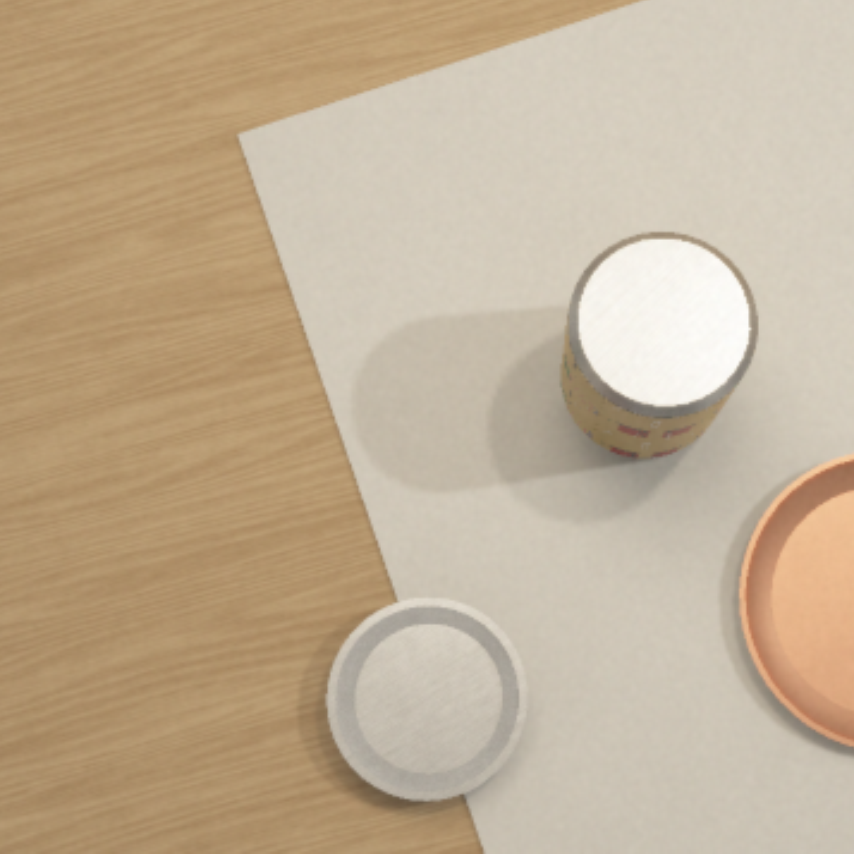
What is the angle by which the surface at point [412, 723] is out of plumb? 90°
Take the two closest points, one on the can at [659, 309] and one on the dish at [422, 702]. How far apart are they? 91 millimetres
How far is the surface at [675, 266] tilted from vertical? 90°
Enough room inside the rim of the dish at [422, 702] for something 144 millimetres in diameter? nope
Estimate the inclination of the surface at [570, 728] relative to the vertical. 90°
